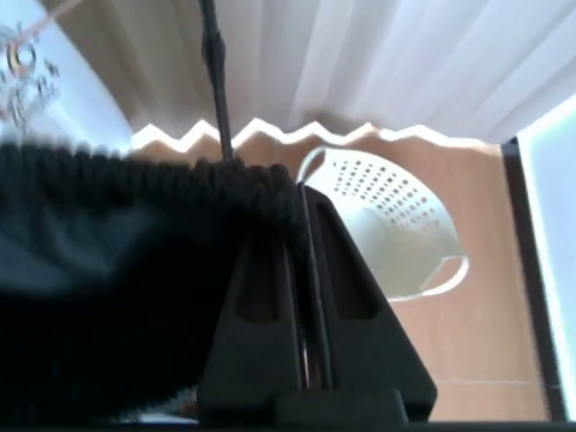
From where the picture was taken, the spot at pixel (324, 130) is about 138.2 centimetres away.
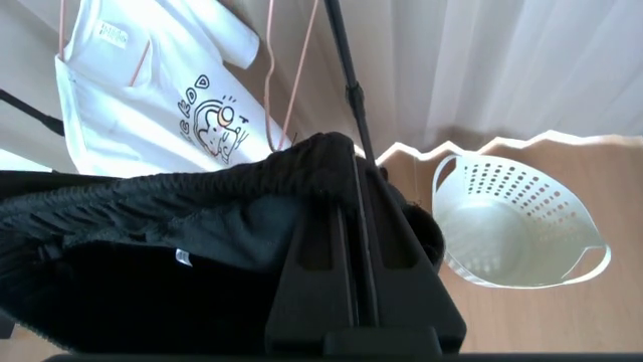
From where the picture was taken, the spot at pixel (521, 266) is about 110.0 centimetres away.
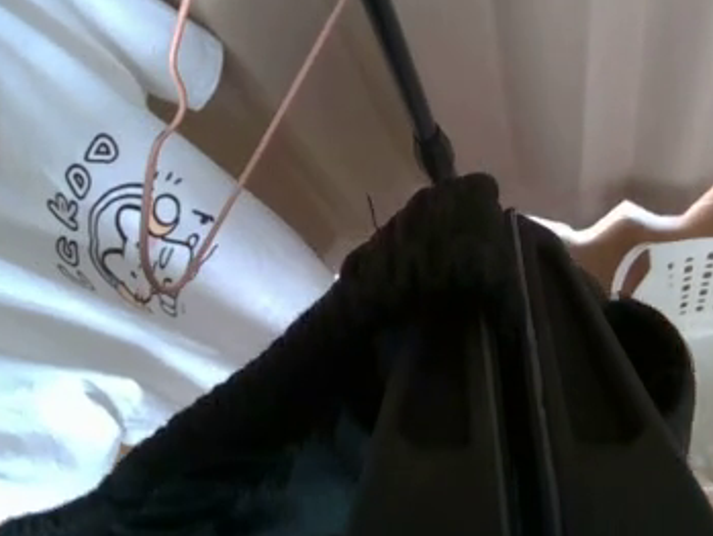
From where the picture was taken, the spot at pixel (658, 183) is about 121.7 centimetres away.
